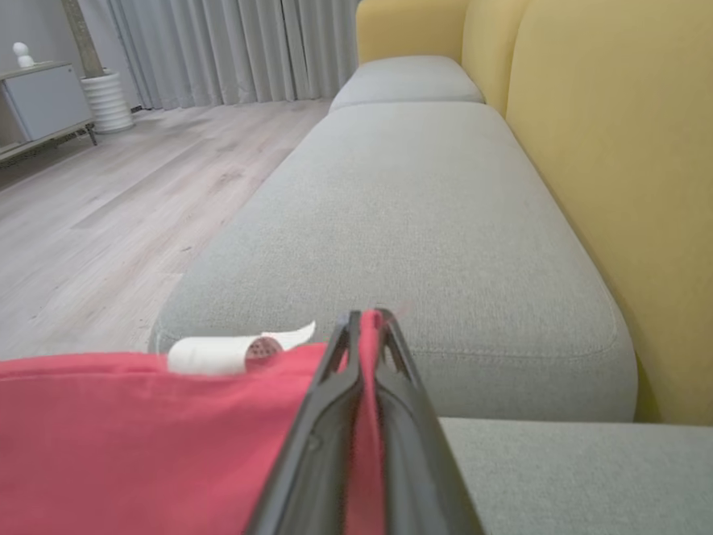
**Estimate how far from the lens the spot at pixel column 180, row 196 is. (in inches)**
It's roughly 67.1 inches from the lens.

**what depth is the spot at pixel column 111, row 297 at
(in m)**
Roughly 1.107 meters.

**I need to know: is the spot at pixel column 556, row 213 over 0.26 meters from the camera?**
Yes

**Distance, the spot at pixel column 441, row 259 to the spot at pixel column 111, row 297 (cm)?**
Roughly 101.5 centimeters.

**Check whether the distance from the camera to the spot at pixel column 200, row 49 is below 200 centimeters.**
No

